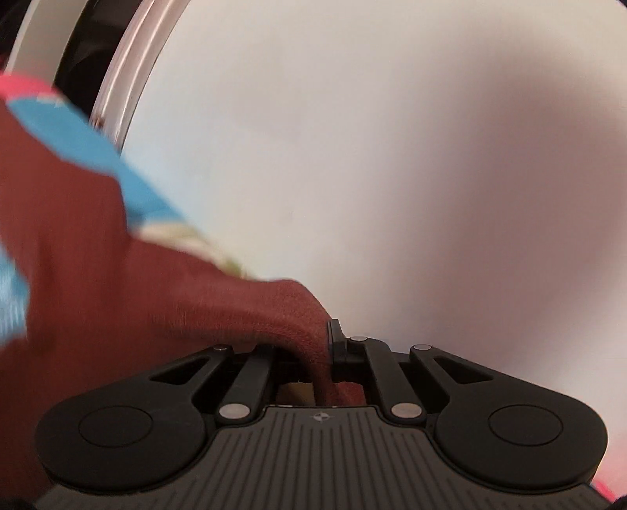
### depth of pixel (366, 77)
8 inches

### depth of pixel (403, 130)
8 inches

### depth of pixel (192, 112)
11 inches

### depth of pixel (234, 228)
12 inches

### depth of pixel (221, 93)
11 inches

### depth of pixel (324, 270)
11 inches

